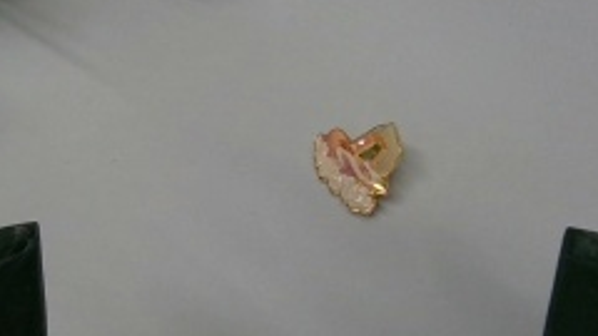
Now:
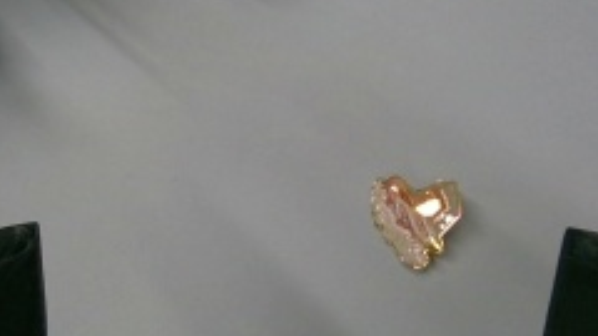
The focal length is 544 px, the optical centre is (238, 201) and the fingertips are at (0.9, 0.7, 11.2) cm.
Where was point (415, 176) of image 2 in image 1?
[355, 125]
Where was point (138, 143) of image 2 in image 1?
[75, 131]
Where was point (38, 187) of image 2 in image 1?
out of view
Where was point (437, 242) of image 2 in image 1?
[381, 185]
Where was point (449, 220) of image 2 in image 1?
[391, 161]
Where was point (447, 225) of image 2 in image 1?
[389, 167]
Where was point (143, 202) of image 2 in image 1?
[82, 186]
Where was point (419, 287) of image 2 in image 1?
[367, 231]
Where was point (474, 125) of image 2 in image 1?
[409, 79]
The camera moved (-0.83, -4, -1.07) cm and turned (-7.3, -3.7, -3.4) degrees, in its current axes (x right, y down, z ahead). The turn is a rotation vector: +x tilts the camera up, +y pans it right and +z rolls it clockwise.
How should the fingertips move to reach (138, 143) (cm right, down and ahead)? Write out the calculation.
Same point in image 1: (75, 131)
Lens distortion: small
Without the rotation = (75, 131) rotated by (7.3, 3.7, 3.4) degrees = (115, 52)
Parallax in y = 52 − 143 = -91 px
Pixels from centre = 52 − 201 = -149 px
Depth = (focal length × move down − pixels from centre × move ahead) ÷ parallax = (544 × (-4) − (-149) × (-1.07)) ÷ (-91) = (-2176 − 159.43) ÷ (-91) = -2335.43 ÷ (-91) = 25.7 cm
Right of the camera = (x − centre x) × depth ÷ focal length = (138 − 238) × 25.7 ÷ 544 = -4.7 cm
Down from the camera = (y − centre y) × depth ÷ focal length = (143 − 201) × 25.7 ÷ 544 = -2.7 cm
Offset = (right, down, depth) − fingertips = (-4.7, -2.7, 25.7) − (0.9, 0.7, 11.2) = (-5.6, -3.4, 14.5) cm
Would the fingertips close on that exact spot? no
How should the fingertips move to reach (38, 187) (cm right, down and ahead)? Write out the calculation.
Same point in image 1: out of view, so can't triangulate
Depth ≈ 25.9 cm
Right of the camera = (x − centre x) × depth ÷ focal length = (38 − 238) × 25.9 ÷ 544 = -9.5 cm
Down from the camera = (y − centre y) × depth ÷ focal length = (187 − 201) × 25.9 ÷ 544 = -0.7 cm
Offset = (right, down, depth) − fingertips = (-9.5, -0.7, 25.9) − (0.9, 0.7, 11.2) = (-10.4, -1.4, 14.7) cm
Would the fingertips close on that exact spot? no
